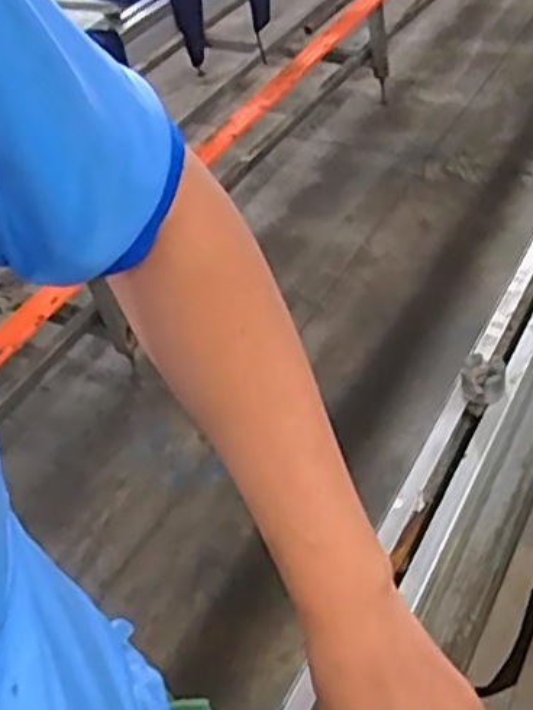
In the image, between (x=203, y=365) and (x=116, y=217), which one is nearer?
(x=116, y=217)

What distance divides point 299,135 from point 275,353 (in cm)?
222.0

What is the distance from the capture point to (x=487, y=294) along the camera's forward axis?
1.87m

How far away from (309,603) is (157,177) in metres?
0.23

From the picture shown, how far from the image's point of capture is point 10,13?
30.3 centimetres

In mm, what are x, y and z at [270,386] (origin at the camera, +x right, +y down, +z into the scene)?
(2, 16, 430)

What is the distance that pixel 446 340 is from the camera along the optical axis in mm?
1871

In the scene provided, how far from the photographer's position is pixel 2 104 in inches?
11.96

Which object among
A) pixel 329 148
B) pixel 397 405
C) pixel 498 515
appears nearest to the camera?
pixel 498 515

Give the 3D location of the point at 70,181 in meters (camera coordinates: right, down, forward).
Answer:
(-0.079, -0.070, 0.346)

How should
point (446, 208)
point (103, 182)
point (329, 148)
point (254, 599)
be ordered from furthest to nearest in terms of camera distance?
1. point (329, 148)
2. point (446, 208)
3. point (254, 599)
4. point (103, 182)

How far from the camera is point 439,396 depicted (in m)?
1.74

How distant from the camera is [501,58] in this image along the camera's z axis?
2513mm

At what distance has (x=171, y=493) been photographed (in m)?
1.68

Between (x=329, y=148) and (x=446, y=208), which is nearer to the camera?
(x=446, y=208)

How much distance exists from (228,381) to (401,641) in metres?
0.17

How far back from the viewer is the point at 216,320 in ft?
1.39

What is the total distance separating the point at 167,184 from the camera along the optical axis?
1.265 ft

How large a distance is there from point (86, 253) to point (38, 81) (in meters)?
0.08

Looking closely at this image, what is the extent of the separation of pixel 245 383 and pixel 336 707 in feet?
0.57

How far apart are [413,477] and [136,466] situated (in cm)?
113.6

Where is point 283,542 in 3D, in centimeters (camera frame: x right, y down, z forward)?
(1.0, 9.9, 44.5)

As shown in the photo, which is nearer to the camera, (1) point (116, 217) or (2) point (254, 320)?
(1) point (116, 217)
